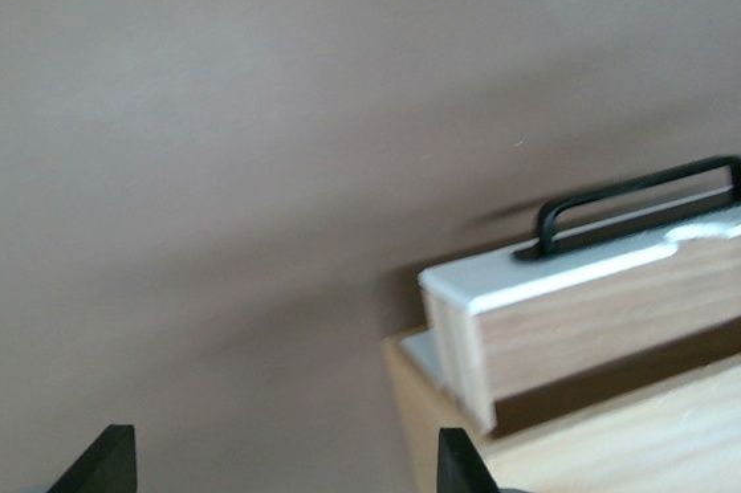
Relative to the gripper's fingertips, the handle at pixel 557,206 is positioned 17.5 centimetres right, 7.2 centimetres up and 19.9 centimetres forward.
